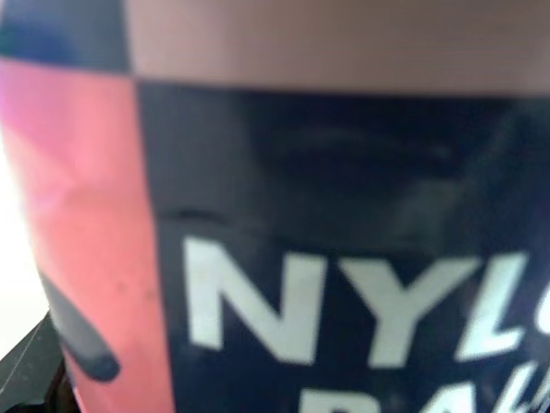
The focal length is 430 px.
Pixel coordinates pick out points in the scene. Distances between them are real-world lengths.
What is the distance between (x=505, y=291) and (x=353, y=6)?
0.029 meters

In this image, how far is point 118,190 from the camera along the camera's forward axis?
1.53 inches

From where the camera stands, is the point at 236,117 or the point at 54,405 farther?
the point at 54,405

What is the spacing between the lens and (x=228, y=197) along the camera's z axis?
3.7cm

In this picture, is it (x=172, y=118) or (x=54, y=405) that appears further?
(x=54, y=405)

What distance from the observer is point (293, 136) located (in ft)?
0.113

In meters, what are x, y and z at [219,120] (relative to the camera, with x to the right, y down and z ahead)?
(-0.004, -0.007, 0.035)

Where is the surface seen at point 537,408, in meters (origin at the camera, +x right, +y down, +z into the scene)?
(0.033, 0.026, 0.055)

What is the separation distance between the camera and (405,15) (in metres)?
0.031

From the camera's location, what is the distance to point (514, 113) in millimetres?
34

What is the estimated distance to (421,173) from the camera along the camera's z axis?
1.40 inches

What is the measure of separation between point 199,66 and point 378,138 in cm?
1.5

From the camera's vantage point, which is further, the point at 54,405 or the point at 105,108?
the point at 54,405

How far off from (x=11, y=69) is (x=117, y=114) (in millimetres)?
12

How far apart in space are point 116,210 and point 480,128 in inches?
1.26

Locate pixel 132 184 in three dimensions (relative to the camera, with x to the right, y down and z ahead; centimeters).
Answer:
(-1.3, -0.2, 3.8)

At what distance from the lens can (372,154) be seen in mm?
35

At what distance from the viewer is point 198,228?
0.038 meters

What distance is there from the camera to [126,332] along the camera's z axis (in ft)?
0.149
